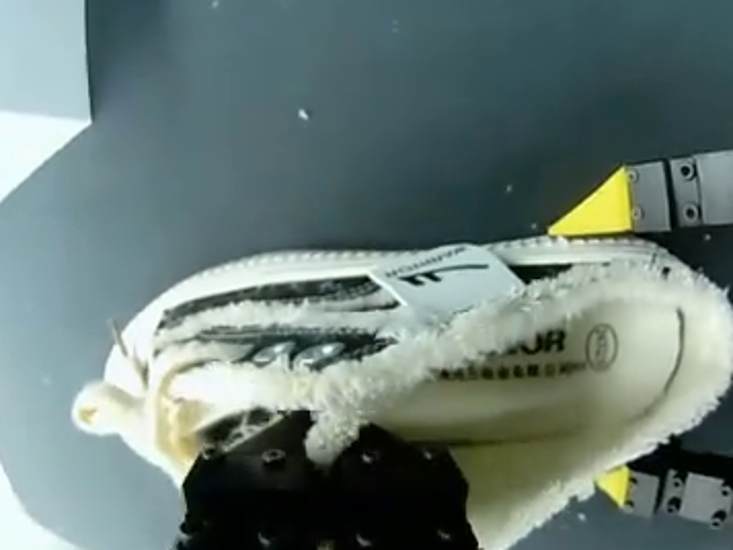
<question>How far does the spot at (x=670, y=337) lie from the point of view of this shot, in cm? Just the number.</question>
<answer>12.2</answer>
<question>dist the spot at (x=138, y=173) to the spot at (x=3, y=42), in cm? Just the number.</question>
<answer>12.6</answer>
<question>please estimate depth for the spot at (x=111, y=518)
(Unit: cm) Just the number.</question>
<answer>27.9</answer>
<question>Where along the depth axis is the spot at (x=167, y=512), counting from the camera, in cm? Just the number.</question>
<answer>25.0</answer>
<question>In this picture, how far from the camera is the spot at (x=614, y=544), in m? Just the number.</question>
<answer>0.162</answer>
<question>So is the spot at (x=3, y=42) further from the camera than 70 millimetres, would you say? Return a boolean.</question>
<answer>True</answer>
